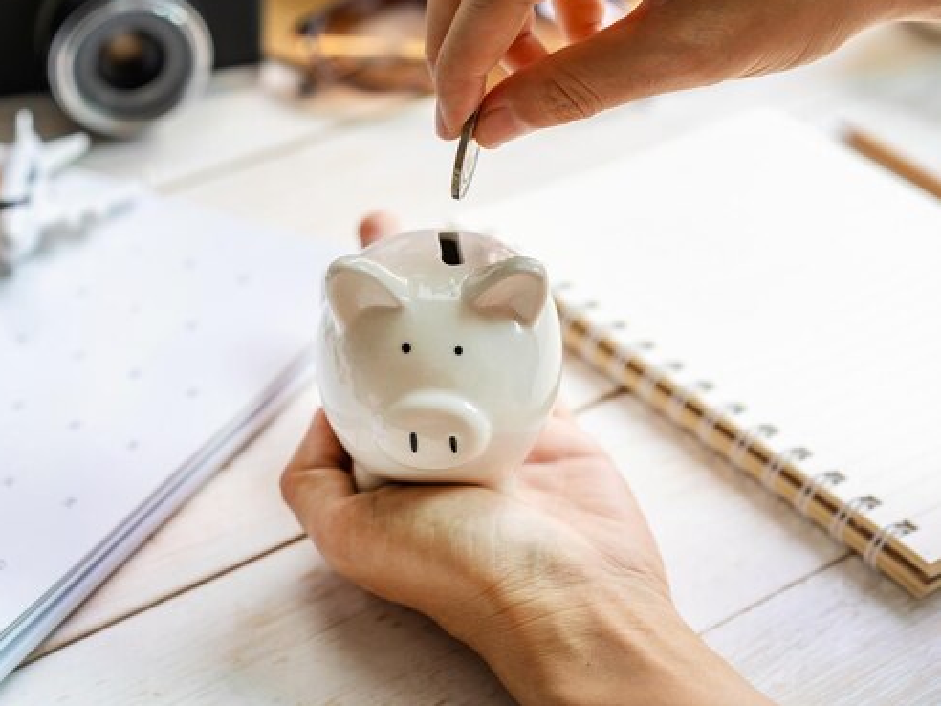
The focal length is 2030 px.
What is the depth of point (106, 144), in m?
0.779
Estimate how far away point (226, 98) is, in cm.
81.9
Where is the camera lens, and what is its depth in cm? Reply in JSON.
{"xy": [127, 54], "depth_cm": 77.4}
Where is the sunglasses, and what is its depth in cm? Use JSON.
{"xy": [393, 39], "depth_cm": 82.8}
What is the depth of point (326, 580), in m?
0.590
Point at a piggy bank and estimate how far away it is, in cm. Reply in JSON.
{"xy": [438, 358], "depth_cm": 53.8}
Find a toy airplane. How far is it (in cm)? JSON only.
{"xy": [16, 196], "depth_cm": 69.5}
